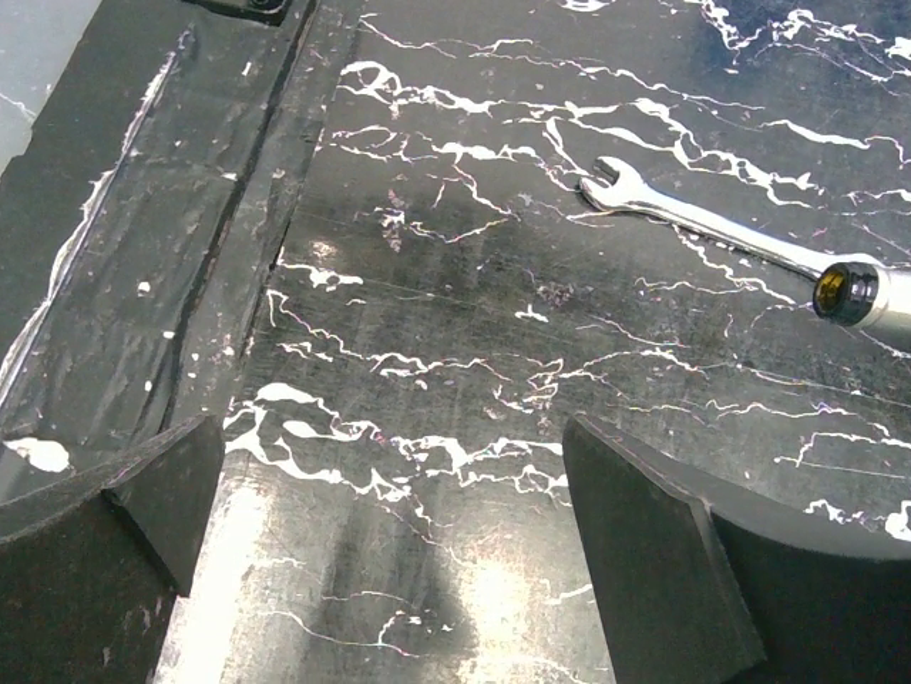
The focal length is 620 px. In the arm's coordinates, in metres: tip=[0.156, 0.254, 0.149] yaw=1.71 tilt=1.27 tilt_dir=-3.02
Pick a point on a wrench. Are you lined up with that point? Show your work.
Wrench: pixel (618, 193)
Spot straight below the gripper: (370, 510)
Error right in the image ≈ 0.132 m
Error up in the image ≈ 0.167 m
Image right, in the arm's axes = (cos(yaw), sin(yaw)) = (cos(1.71), sin(1.71)) = (-0.139, 0.990)
Image up, in the arm's axes = (-sin(yaw), cos(yaw)) = (-0.990, -0.139)
Move = error right × image right + error up × image up = 0.132 × (-0.139, 0.990) + 0.167 × (-0.990, -0.139) = (-0.184, 0.107) m
New position = tip + move = (0.156, 0.254) + (-0.184, 0.107) = (-0.028, 0.361) m
Distance to move = √((-0.184)² + 0.107²) = 0.213 m
Lined up (within 0.02 m)? 0.213 ≥ 0.02, so no
